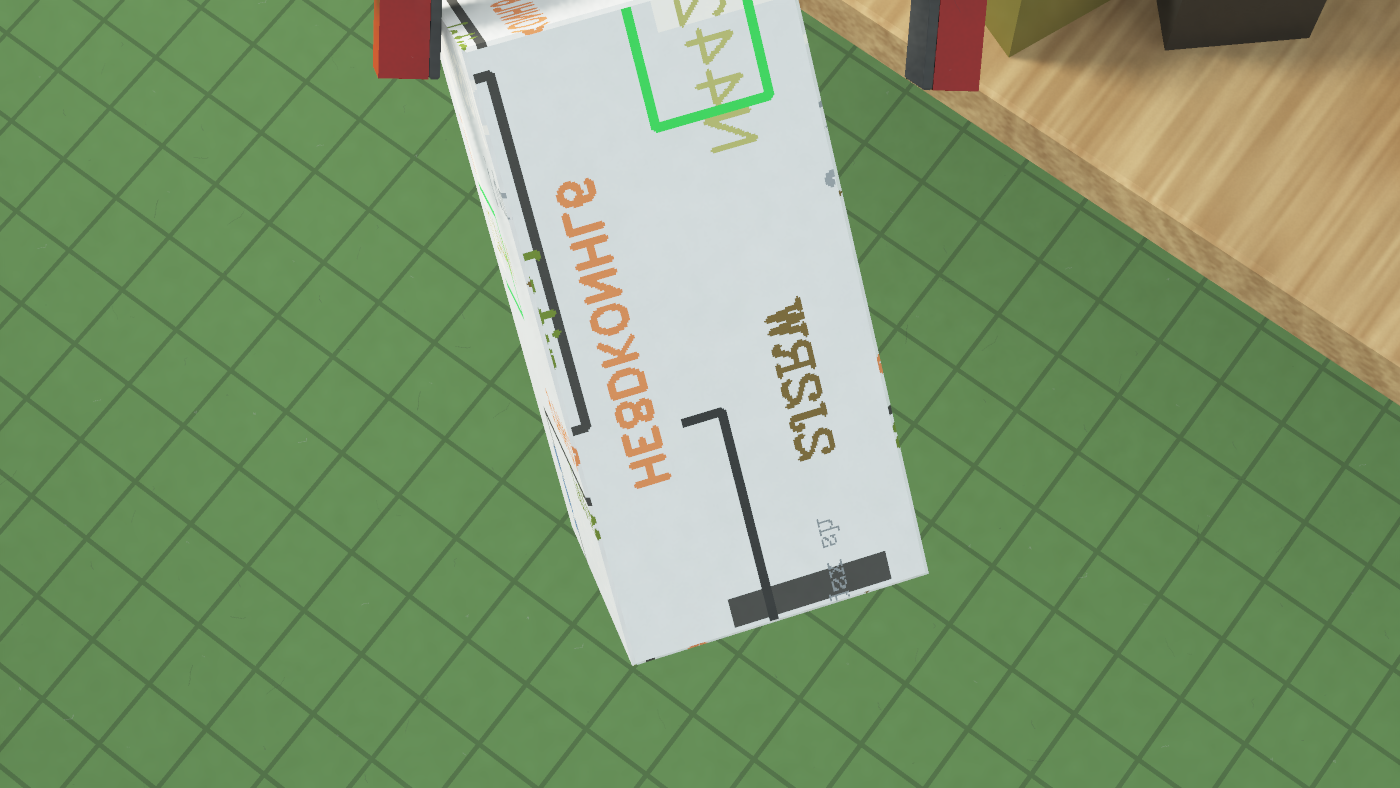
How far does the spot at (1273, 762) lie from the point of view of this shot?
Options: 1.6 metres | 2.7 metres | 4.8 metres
1.6 metres
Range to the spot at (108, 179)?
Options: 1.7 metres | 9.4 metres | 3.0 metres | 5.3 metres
1.7 metres
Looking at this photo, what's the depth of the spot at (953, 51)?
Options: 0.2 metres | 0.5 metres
0.5 metres
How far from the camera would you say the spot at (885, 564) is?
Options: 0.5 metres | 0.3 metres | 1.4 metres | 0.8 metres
0.5 metres
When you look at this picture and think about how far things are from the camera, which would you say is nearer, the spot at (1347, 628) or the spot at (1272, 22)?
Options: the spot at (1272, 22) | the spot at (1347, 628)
the spot at (1272, 22)
